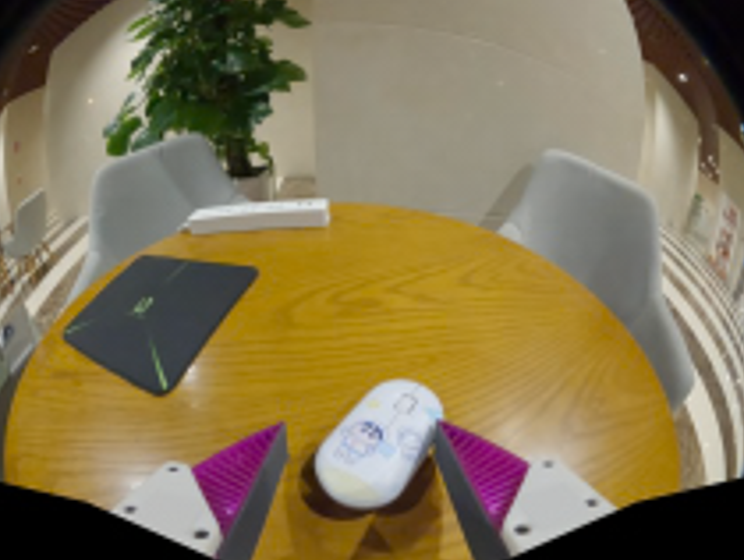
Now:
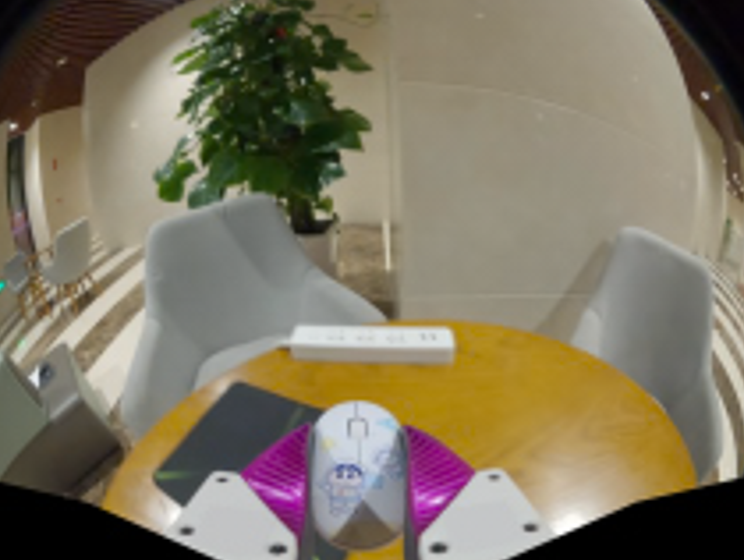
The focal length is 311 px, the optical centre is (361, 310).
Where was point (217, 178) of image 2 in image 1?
[157, 124]
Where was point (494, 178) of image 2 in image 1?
[403, 101]
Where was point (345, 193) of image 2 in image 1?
[286, 147]
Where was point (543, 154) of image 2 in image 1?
[455, 79]
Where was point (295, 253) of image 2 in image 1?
[223, 183]
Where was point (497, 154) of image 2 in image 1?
[407, 79]
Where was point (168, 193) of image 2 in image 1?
[115, 148]
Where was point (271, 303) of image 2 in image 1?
hidden
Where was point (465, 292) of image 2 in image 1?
hidden
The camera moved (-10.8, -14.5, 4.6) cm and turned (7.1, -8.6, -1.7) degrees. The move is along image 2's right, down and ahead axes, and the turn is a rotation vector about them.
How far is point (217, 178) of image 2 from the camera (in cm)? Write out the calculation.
In image 1: (157, 124)
Lens distortion: too large to triangulate
Estimated depth ≈ 101.4 cm
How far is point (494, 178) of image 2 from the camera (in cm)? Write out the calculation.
In image 1: (403, 101)
Lens distortion: too large to triangulate
Estimated depth ≈ 72.9 cm
